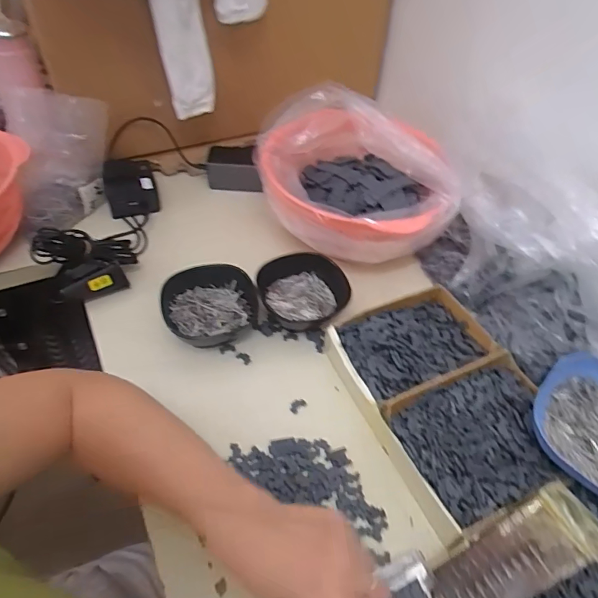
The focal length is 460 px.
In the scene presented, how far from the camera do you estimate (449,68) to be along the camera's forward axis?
0.606 m

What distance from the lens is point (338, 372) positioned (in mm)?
525

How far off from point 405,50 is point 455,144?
0.149m

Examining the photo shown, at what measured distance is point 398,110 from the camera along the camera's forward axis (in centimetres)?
67.6

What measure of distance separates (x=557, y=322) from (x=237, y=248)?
0.452 metres

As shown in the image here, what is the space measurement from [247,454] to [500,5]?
22.40 inches

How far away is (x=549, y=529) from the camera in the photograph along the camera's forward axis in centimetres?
35.2

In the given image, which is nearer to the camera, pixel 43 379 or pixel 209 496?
pixel 209 496

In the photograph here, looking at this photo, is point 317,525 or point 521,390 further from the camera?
point 521,390

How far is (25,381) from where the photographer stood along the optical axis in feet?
1.177

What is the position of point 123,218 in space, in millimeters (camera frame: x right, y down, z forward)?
(-255, -117, 666)

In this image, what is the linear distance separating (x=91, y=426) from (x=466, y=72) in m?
0.603

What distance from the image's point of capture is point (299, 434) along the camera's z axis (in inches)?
18.58

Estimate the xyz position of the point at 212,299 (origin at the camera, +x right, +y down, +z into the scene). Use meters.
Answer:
(-0.104, 0.001, 0.553)

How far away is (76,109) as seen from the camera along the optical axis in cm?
58.6

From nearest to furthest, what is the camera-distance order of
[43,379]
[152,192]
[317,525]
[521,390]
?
[317,525], [43,379], [521,390], [152,192]

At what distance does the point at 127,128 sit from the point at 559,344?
0.646m

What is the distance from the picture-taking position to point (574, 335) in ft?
1.652

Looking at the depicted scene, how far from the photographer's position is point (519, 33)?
54.7 centimetres

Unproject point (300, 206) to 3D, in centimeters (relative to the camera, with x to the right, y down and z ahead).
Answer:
(0.2, -11.0, 54.6)

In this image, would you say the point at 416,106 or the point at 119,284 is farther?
the point at 416,106

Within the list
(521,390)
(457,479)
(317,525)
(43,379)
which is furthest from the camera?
(521,390)

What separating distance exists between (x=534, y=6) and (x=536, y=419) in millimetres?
453
